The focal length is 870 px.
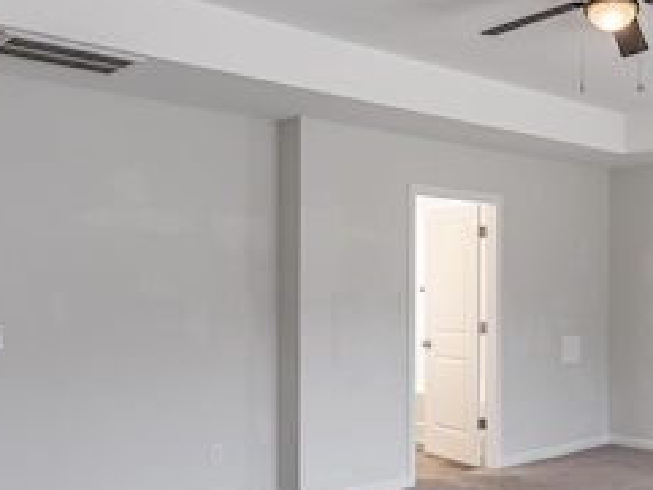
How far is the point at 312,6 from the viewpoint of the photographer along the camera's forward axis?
4.46m

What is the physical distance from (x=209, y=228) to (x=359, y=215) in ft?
3.11

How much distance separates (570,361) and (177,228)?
3.38 metres

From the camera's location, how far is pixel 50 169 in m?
5.01

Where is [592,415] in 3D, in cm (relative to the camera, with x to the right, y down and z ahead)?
(226, 146, 708)

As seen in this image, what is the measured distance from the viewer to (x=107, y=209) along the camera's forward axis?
203 inches

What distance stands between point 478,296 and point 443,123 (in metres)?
1.61

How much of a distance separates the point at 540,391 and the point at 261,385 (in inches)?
94.2

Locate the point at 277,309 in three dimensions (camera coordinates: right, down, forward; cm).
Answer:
(-28, 42, 569)

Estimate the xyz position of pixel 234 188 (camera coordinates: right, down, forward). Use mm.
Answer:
(-514, -334, 5571)

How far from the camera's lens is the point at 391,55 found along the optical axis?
520cm

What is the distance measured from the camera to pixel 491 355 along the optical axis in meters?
6.49

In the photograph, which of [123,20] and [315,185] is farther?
[315,185]

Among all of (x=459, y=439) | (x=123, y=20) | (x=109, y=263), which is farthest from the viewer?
(x=459, y=439)

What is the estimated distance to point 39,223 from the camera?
16.3 ft

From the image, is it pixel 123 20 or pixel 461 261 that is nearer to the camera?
pixel 123 20

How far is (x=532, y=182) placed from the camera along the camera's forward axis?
6734mm

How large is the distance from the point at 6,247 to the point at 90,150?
0.67 m

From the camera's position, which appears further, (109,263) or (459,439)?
(459,439)

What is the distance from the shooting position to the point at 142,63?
452 centimetres

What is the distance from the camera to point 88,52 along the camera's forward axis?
4382mm

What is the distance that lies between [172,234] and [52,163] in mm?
711

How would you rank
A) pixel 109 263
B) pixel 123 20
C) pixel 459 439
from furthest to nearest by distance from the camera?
1. pixel 459 439
2. pixel 109 263
3. pixel 123 20
